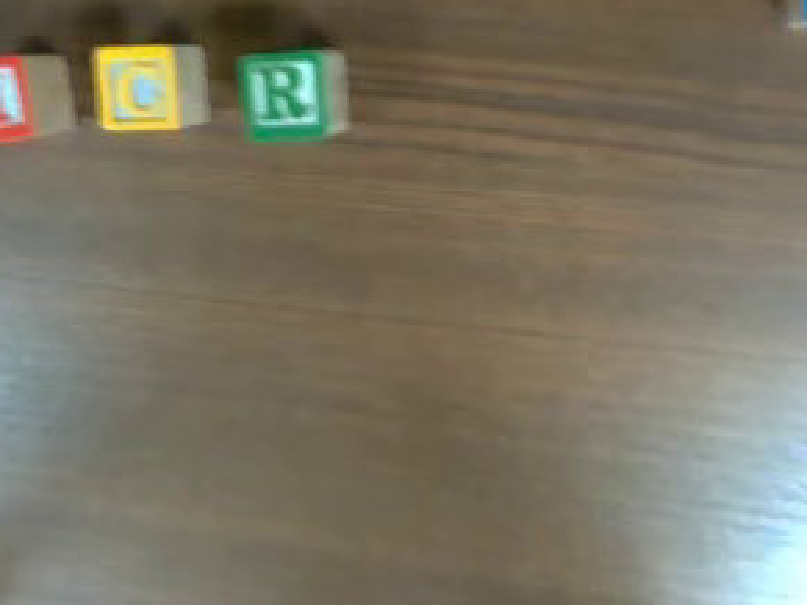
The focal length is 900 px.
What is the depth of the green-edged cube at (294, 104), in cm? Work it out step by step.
Real size ≈ 3.0 cm
Edges: (291, 54), (297, 140)
Size in the image = sqrt((297 - 291)^2 + (140 - 54)^2) = 86 px
Depth = focal length * real size / size in the image = 900 * 3.0 / 86 = 31.4 cm
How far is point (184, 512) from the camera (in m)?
0.39
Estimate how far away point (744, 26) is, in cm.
31.6
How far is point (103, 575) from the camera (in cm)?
40.6
